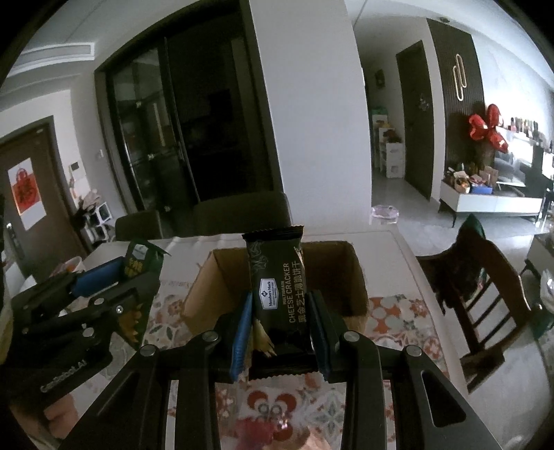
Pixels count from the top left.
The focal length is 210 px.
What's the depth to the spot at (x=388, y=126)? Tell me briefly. 9.7 ft.
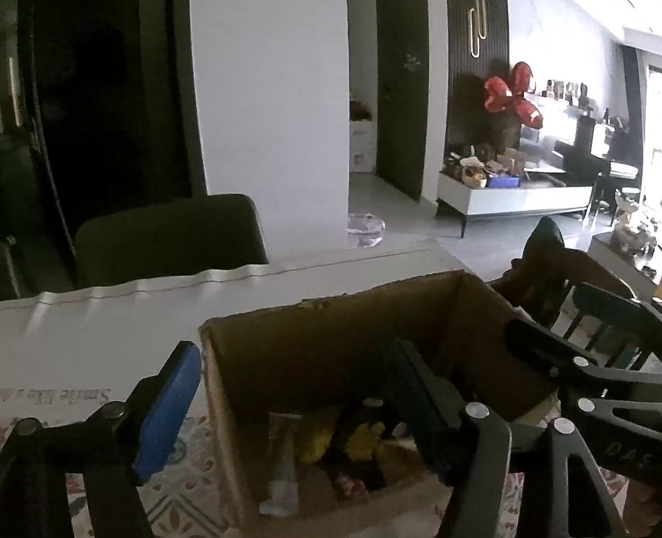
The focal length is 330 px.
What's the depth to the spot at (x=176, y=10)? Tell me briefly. 2.5 ft.
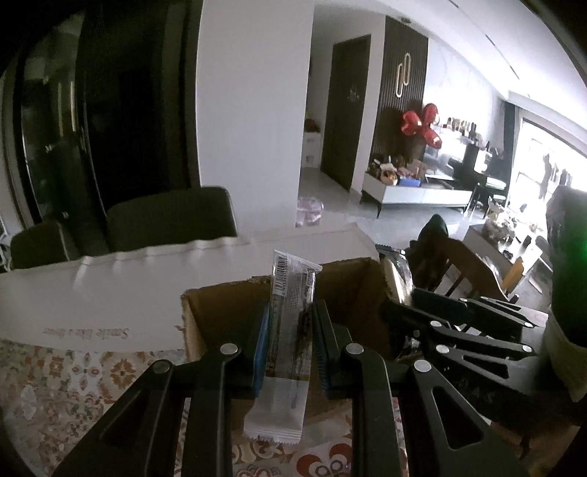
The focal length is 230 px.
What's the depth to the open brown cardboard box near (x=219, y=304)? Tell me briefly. 0.7 ft.
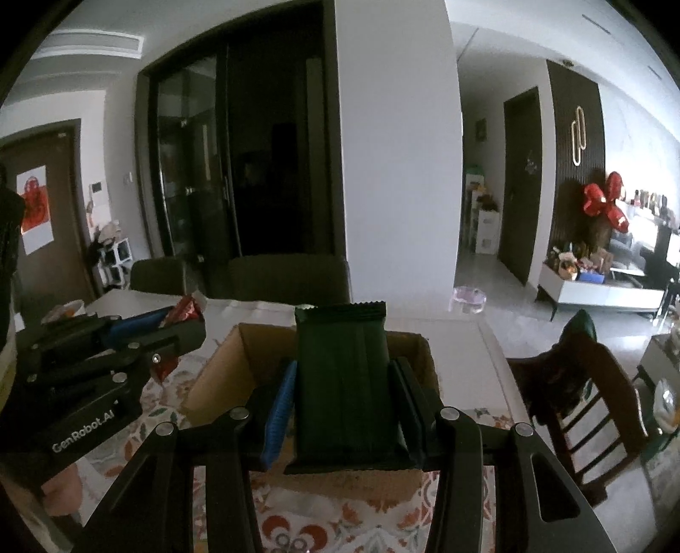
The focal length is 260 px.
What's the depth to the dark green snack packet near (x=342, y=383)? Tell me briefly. 0.4 ft.
